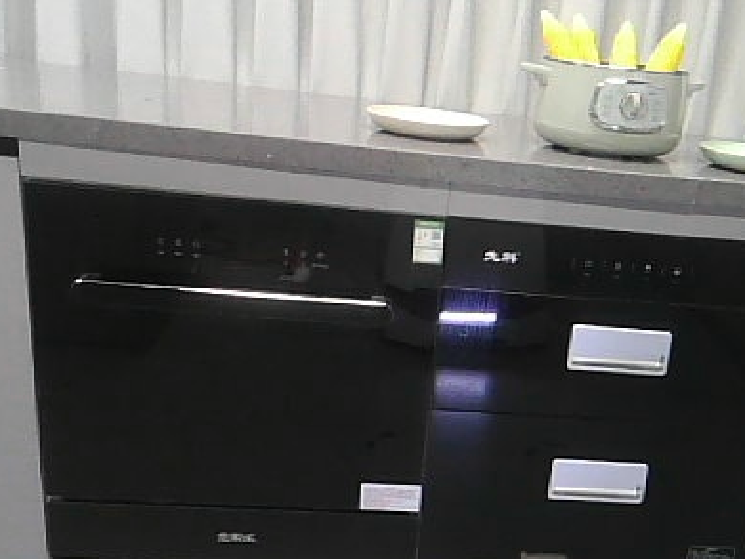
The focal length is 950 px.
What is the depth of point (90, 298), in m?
1.37
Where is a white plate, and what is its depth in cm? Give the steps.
Pixel: (428, 123)
Edges: (366, 116), (484, 130)
Apparent size = √((484 − 366)² + (130 − 116)²) = 119 px
True size ≈ 18.3 cm
Depth = focal length × true size / apparent size = 950 × 18.3 / 119 = 146.1 cm
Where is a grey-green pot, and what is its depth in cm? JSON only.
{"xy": [614, 107], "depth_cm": 144.2}
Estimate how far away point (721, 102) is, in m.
2.02
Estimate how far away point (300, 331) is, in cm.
143.1
